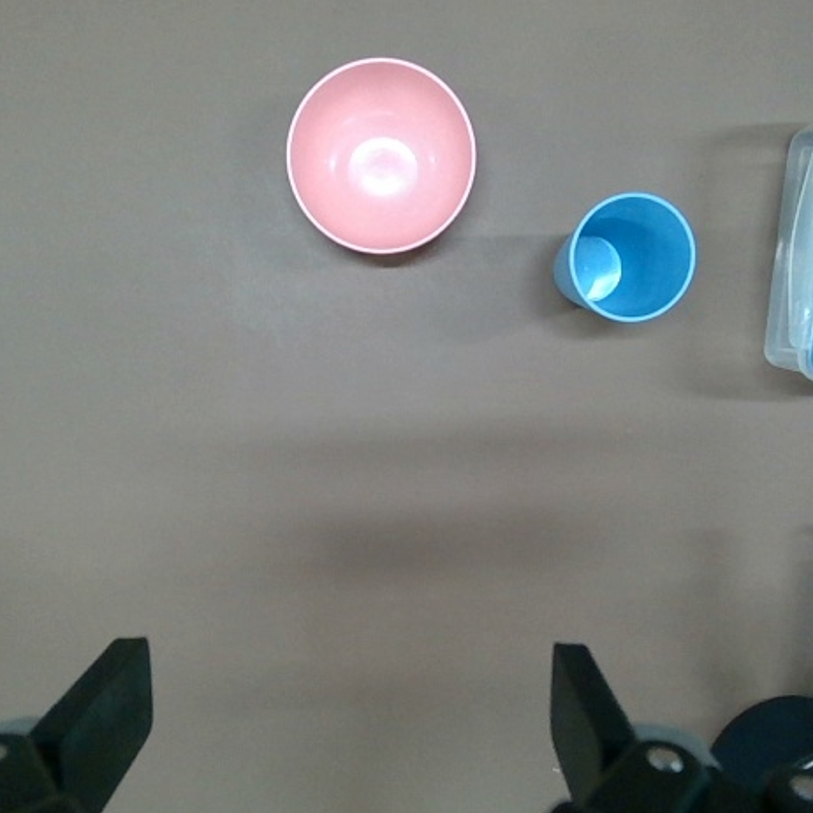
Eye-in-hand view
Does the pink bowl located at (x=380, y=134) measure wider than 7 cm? yes
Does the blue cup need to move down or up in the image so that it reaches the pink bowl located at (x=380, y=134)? up
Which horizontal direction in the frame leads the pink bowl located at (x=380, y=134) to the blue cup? right
